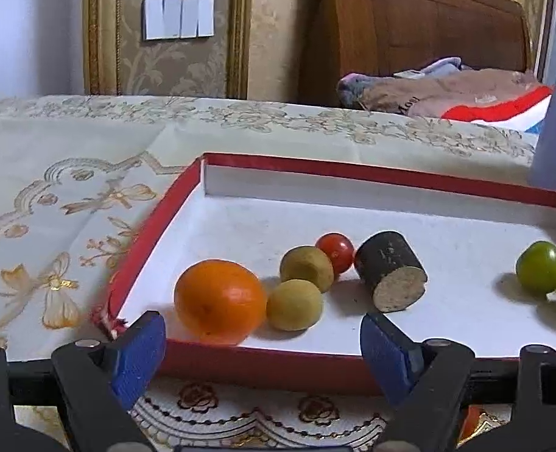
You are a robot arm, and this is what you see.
camera depth of the surface at [235, 11] (centimetres) = 100
the carved wooden headboard at [415, 31] depth value (centimetres) = 141
farther target (the surface at [245, 50], the red-rimmed tray at [481, 313]) = surface at [245, 50]
the surface at [485, 222] depth from viewpoint (centimetres) = 35
measured depth of the surface at [371, 409] (centimetres) = 19
far object the surface at [258, 44] vs the yellow-green fruit at [294, 305] = surface at [258, 44]
measured depth of the surface at [124, 193] (centimetres) = 34
